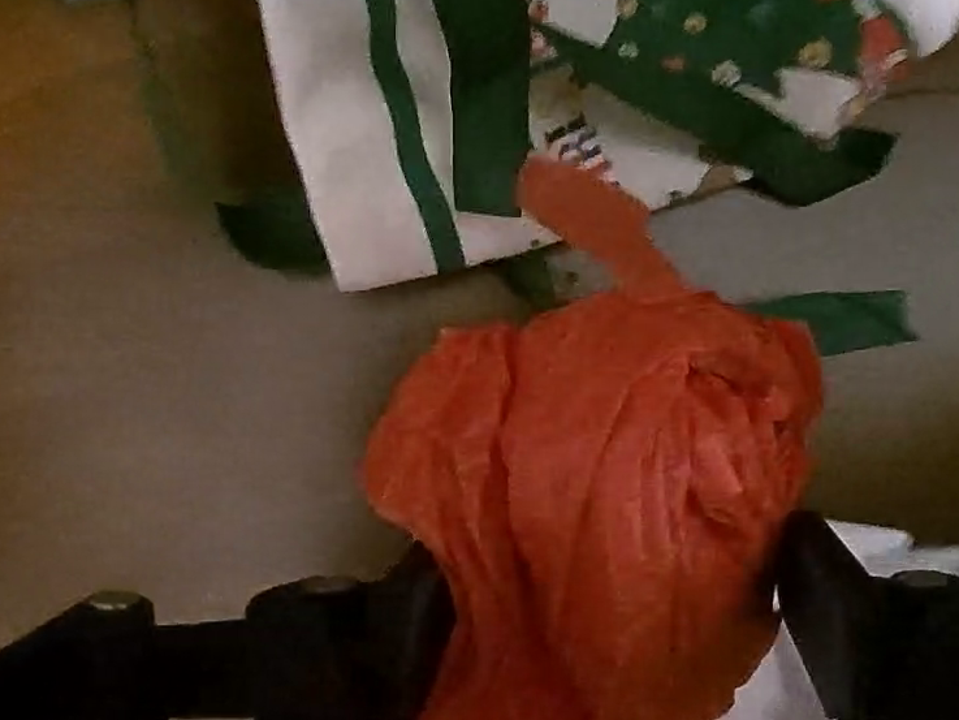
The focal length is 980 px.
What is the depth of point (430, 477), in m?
0.125
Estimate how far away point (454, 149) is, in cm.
19.9
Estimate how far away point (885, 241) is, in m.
0.254
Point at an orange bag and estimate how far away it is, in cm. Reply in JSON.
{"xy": [596, 468], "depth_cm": 12.0}
